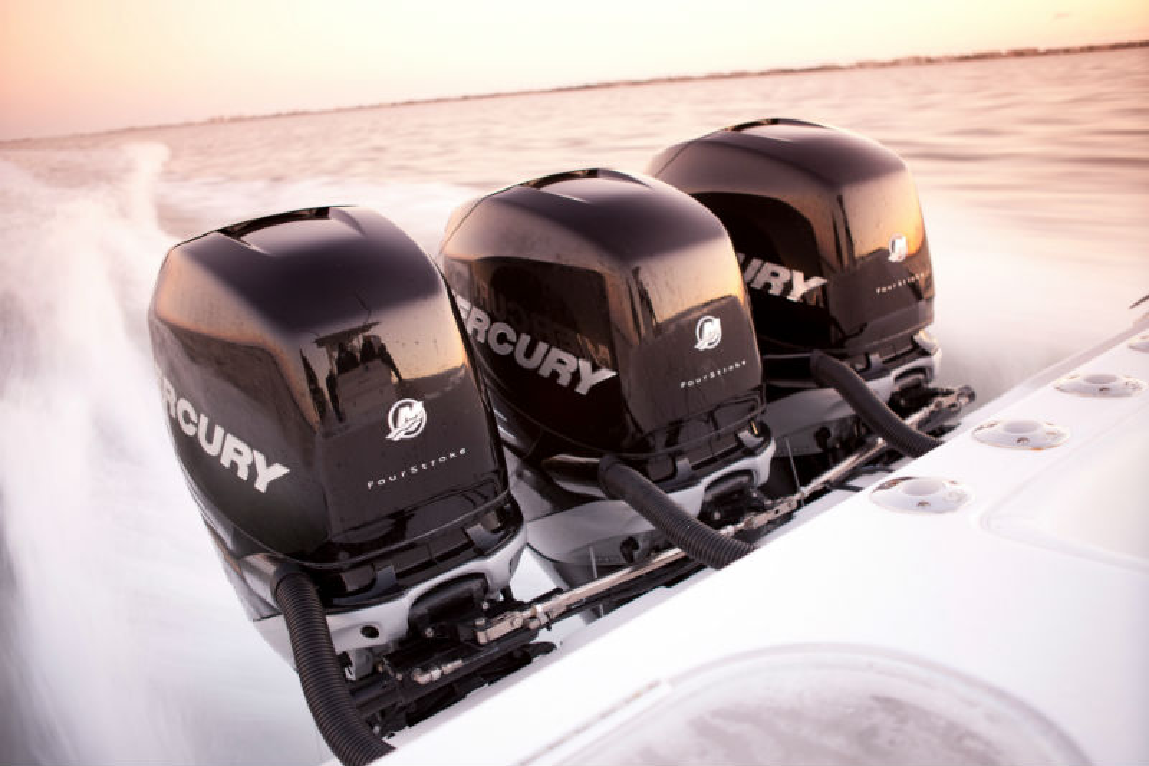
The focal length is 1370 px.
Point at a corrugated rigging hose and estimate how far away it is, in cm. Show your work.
Location: (670, 516)
Endpoints: (599, 466), (734, 561)
Size in the image = √((734 − 599)² + (561 − 466)²) = 165 px
Actual size ≈ 29.7 cm
Distance = focal length × actual size / size in the image = 1370 × 29.7 / 165 = 246.6 cm
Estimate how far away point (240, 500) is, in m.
2.380
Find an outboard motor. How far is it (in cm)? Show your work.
Location: (335, 453)
Endpoints: (266, 220), (417, 712)
Size in the image = √((417 − 266)² + (712 − 220)²) = 515 px
Actual size ≈ 87.8 cm
Distance = focal length × actual size / size in the image = 1370 × 87.8 / 515 = 233.6 cm
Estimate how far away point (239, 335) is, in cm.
231.8
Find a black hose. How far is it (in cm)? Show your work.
Location: (325, 674)
Endpoints: (285, 575), (361, 765)
Size in the image = √((361 − 285)² + (765 − 575)²) = 205 px
Actual size ≈ 31.7 cm
Distance = focal length × actual size / size in the image = 1370 × 31.7 / 205 = 211.8 cm
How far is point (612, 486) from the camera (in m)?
2.621
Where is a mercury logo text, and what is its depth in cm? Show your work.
Location: (532, 351)
Endpoints: (458, 309), (599, 383)
Size in the image = √((599 − 458)² + (383 − 309)²) = 159 px
Actual size ≈ 31.7 cm
Distance = focal length × actual size / size in the image = 1370 × 31.7 / 159 = 273.1 cm
